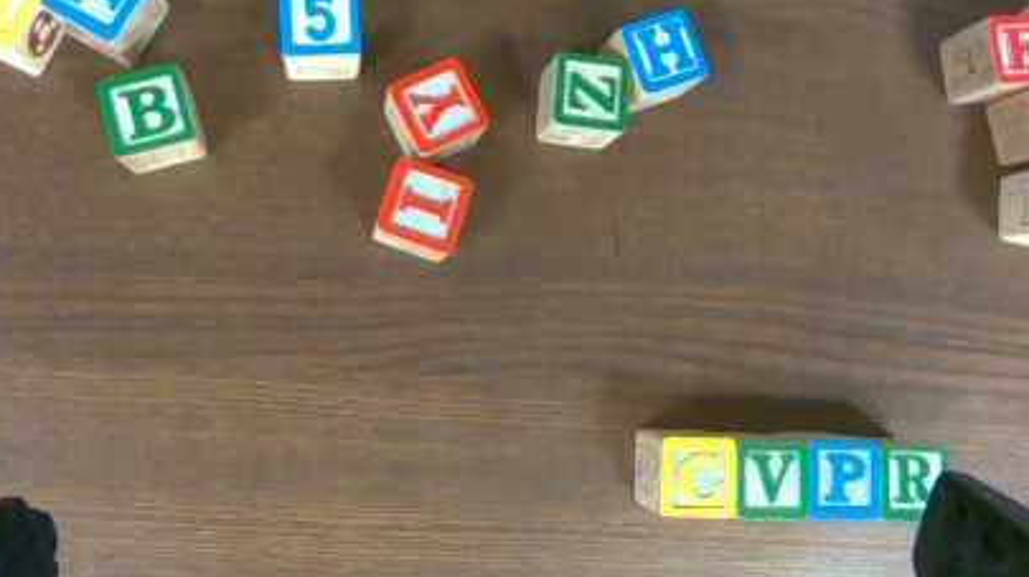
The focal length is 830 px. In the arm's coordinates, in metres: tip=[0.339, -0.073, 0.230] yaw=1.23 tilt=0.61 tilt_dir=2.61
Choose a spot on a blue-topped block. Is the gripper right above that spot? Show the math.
Blue-topped block: pixel (847, 489)
Going straight down, the gripper lands at: (376, 417)
Error right in the picture ≈ 0.183 m
Error up in the picture ≈ -0.025 m
Picture right, in the arm's axes = (cos(yaw), sin(yaw)) = (cos(1.23), sin(1.23)) = (0.334, 0.942)
Picture up, in the arm's axes = (-sin(yaw), cos(yaw)) = (-0.942, 0.334)
Move = error right × picture right + error up × picture up = 0.183 × (0.334, 0.942) + (-0.025) × (-0.942, 0.334) = (0.085, 0.164) m
Target = tip + move = (0.339, -0.073) + (0.085, 0.164) = (0.424, 0.091) m
Length of the move = √(0.085² + 0.164²) = 0.185 m
Lined up (within 0.02 m)? 0.185 ≥ 0.02, so no
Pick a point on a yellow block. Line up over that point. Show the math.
Yellow block: pixel (699, 458)
Going straight down, the gripper lands at: (376, 417)
Error right in the picture ≈ 0.121 m
Error up in the picture ≈ -0.013 m
Picture right, in the arm's axes = (cos(yaw), sin(yaw)) = (cos(1.23), sin(1.23)) = (0.334, 0.942)
Picture up, in the arm's axes = (-sin(yaw), cos(yaw)) = (-0.942, 0.334)
Move = error right × picture right + error up × picture up = 0.121 × (0.334, 0.942) + (-0.013) × (-0.942, 0.334) = (0.053, 0.110) m
Target = tip + move = (0.339, -0.073) + (0.053, 0.110) = (0.392, 0.037) m
Length of the move = √(0.053² + 0.110²) = 0.122 m
Lined up before the move (within 0.02 m)? 0.122 ≥ 0.02, so no
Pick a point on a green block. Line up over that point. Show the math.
Green block: pixel (773, 476)
Going straight down, the gripper lands at: (376, 417)
Error right in the picture ≈ 0.151 m
Error up in the picture ≈ -0.020 m
Picture right, in the arm's axes = (cos(yaw), sin(yaw)) = (cos(1.23), sin(1.23)) = (0.334, 0.942)
Picture up, in the arm's axes = (-sin(yaw), cos(yaw)) = (-0.942, 0.334)
Move = error right × picture right + error up × picture up = 0.151 × (0.334, 0.942) + (-0.020) × (-0.942, 0.334) = (0.069, 0.136) m
Target = tip + move = (0.339, -0.073) + (0.069, 0.136) = (0.408, 0.063) m
Length of the move = √(0.069² + 0.136²) = 0.153 m
Lined up before the move (within 0.02 m)? 0.153 ≥ 0.02, so no
